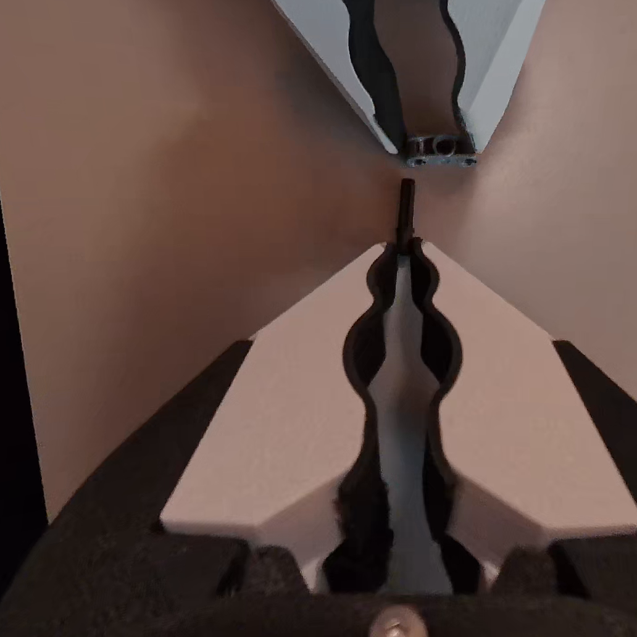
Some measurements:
Estimate the distance from the camera to point (94,378). In cm, please. Number only.
Answer: 16.4
Straight-line distance, point (416,141) to point (626,481)? In cm, please. Number only.
Answer: 11.7
Depth to point (393,562), please. In cm, please. Number only.
Answer: 14.4
